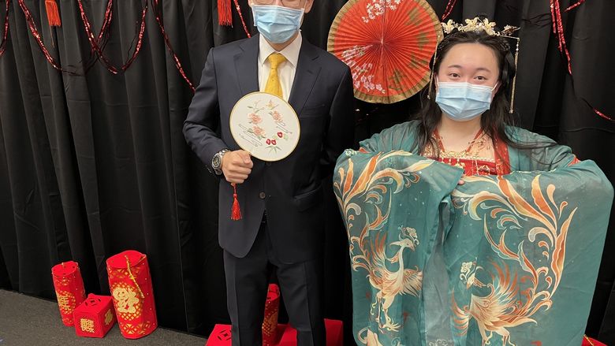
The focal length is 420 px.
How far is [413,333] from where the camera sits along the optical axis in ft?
4.10

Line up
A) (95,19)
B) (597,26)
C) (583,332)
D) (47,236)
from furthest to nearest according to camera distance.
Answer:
(47,236) → (95,19) → (597,26) → (583,332)

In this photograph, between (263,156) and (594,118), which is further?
(594,118)

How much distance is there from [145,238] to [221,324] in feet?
1.90

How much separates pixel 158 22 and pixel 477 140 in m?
1.37

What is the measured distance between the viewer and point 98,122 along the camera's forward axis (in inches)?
82.3

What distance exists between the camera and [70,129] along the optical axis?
2.11 meters

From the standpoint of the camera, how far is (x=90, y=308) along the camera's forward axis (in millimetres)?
2104

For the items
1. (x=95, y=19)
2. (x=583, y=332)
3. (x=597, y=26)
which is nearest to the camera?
(x=583, y=332)

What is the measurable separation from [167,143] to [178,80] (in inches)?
11.5

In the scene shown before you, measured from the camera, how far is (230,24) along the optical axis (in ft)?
5.49

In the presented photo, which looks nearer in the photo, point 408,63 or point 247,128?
point 247,128

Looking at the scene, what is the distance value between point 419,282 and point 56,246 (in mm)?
2062

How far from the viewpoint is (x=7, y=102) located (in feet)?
7.11

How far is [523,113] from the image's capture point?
1486 millimetres

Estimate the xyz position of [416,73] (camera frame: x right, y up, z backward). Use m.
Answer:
(0.36, 0.33, -1.41)

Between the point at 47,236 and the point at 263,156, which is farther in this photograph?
the point at 47,236

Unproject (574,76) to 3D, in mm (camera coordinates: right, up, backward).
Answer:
(905, 326, -1427)

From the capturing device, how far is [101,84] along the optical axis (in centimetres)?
203

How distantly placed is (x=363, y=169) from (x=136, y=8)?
1290mm

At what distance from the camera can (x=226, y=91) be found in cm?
129

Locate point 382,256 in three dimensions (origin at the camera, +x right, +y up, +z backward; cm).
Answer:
(22, -24, -123)

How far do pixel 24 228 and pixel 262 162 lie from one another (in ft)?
6.08
